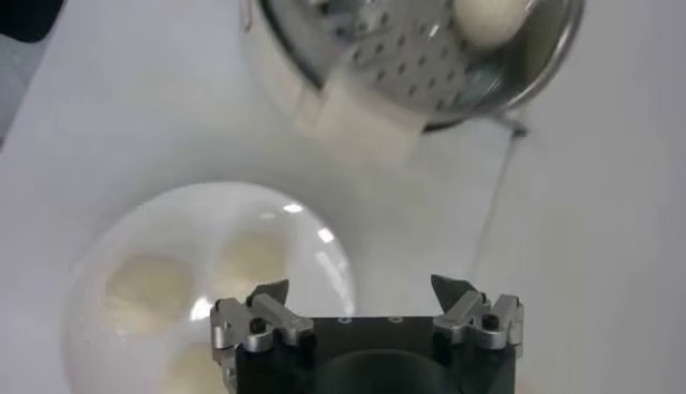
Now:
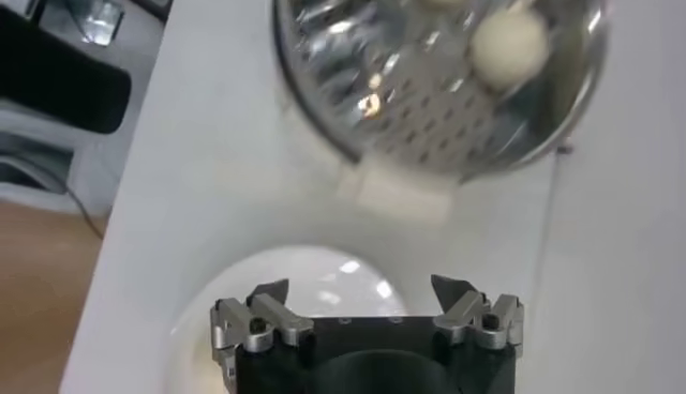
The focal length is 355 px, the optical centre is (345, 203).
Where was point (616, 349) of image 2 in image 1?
[535, 324]
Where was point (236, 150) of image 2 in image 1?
[186, 68]
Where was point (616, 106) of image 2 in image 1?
[571, 99]
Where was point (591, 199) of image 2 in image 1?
[536, 183]
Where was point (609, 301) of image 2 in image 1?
[536, 280]
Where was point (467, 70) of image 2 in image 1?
[447, 18]
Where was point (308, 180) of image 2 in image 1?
[264, 116]
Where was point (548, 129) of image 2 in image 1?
[518, 86]
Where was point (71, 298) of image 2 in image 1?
out of view
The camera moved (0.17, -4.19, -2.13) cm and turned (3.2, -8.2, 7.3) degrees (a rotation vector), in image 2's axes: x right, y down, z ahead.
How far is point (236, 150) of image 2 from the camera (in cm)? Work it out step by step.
Same point in image 1: (186, 68)
Lens distortion: small
Corrected for the turn = (186, 68) rotated by (-3.2, 8.2, -7.3) degrees = (233, 113)
Disparity in y = 113 - 150 = -37 px
Pixels from centre = 113 - 203 = -90 px
Depth = (focal length * move down - pixels from centre * move ahead) / disparity = (355 * (-4.19) - (-90) * (-2.13)) / (-37) = (-1487.45 - 191.7) / (-37) = -1679.15 / (-37) = 45.4 cm
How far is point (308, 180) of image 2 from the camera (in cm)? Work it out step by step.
Same point in image 1: (264, 116)
Lens distortion: small
Corrected for the turn = (264, 116) rotated by (-3.2, 8.2, -7.3) degrees = (308, 146)
Disparity in y = 146 - 180 = -34 px
Pixels from centre = 146 - 203 = -57 px
Depth = (focal length * move down - pixels from centre * move ahead) / disparity = (355 * (-4.19) - (-57) * (-2.13)) / (-34) = (-1487.45 - 121.41) / (-34) = -1608.86 / (-34) = 47.3 cm
